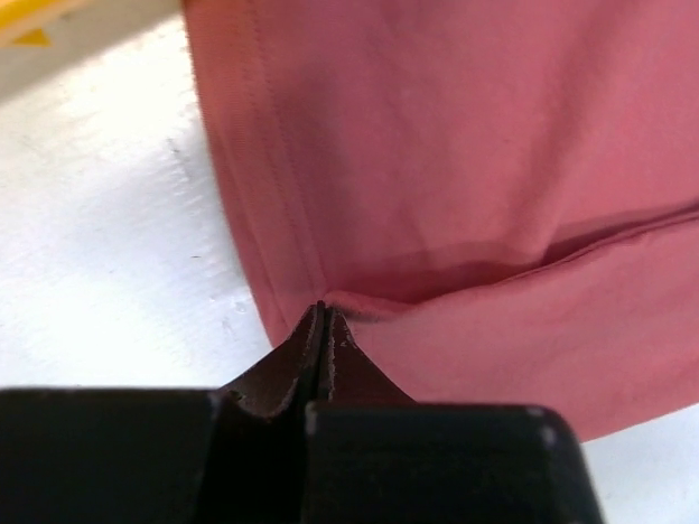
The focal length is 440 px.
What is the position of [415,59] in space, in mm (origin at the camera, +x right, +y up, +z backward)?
(20, 63, -137)

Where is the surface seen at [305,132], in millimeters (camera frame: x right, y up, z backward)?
(-14, 42, -141)

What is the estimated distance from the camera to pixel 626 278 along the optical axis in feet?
0.618

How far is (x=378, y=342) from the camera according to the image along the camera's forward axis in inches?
7.03

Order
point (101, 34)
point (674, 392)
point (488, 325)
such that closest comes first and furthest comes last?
1. point (101, 34)
2. point (488, 325)
3. point (674, 392)

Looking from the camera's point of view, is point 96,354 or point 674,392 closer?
point 96,354

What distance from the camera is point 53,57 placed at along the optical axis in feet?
0.401

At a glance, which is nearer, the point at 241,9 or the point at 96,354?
the point at 241,9

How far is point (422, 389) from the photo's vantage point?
0.642 feet

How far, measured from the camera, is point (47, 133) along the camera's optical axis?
5.12 inches

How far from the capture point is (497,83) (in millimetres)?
145

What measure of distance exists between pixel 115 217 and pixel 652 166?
0.647 ft

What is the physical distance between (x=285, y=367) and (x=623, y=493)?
28.6 cm

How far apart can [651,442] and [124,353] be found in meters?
0.284

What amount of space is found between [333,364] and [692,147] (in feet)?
0.548

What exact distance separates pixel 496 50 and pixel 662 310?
0.480ft

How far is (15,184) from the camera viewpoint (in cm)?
13.5

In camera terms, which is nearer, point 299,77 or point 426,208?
point 299,77

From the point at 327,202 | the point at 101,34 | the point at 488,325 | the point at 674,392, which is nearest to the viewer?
the point at 101,34

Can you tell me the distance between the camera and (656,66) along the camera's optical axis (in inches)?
5.98

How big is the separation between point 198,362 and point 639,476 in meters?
0.270

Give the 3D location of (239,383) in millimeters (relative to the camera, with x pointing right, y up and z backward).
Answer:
(-21, -23, -82)

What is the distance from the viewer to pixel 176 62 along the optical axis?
128mm
